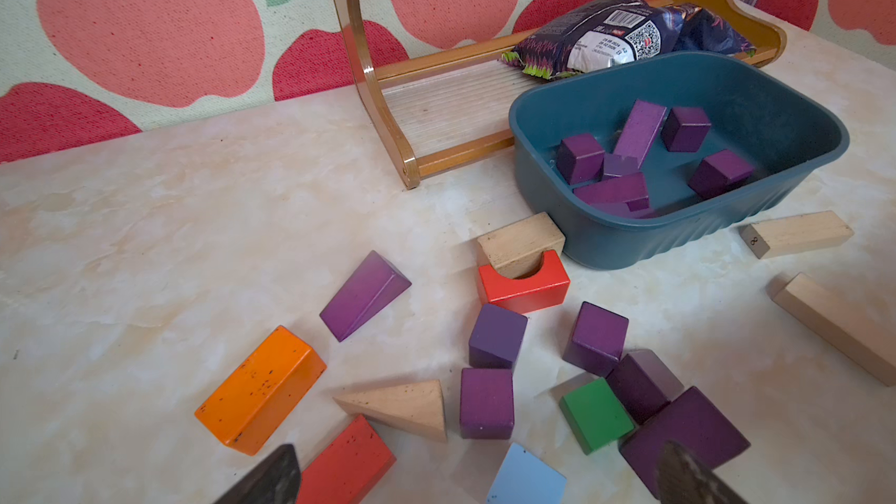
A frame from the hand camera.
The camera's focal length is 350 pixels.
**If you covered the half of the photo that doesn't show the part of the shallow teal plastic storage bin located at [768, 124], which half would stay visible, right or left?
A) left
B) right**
B

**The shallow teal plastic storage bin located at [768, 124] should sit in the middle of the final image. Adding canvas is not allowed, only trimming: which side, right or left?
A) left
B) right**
A

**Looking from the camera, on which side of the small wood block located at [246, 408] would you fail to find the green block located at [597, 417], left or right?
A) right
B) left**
B

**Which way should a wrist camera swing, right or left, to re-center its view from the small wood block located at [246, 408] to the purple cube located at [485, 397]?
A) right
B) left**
A

